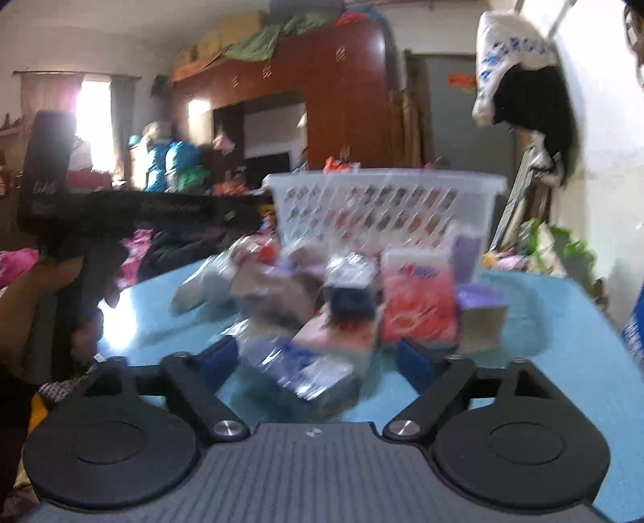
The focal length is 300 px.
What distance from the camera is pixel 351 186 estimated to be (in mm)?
294

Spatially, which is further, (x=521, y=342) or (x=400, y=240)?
(x=400, y=240)

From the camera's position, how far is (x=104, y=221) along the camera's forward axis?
0.13 meters

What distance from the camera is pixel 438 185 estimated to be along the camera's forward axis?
244 mm

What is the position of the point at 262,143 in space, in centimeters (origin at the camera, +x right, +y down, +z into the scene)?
(-64.8, -144.4, 320.2)

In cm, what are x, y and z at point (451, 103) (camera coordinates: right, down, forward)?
(116.0, -145.6, 215.9)

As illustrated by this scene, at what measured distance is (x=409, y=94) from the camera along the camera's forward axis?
240.0cm

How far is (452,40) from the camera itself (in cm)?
206.1

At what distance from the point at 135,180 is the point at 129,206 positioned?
379.9 centimetres

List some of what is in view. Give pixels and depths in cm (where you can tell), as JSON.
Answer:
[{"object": "pink pack", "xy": [333, 338], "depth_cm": 18.7}, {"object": "basket", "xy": [382, 181], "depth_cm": 27.2}, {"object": "red-and-white pack", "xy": [418, 305], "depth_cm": 20.3}, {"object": "silvery-blue packet", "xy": [305, 374]}, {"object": "dark blue box", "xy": [350, 297], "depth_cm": 19.2}]

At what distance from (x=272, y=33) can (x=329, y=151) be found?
142.3 cm

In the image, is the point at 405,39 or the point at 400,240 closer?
the point at 400,240

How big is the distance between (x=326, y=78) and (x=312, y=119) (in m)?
0.41

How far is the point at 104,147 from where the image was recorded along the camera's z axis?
8.688ft

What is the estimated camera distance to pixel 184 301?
293mm

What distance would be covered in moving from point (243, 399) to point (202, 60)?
3801mm

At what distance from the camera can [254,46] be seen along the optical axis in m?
2.37

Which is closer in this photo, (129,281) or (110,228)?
(110,228)
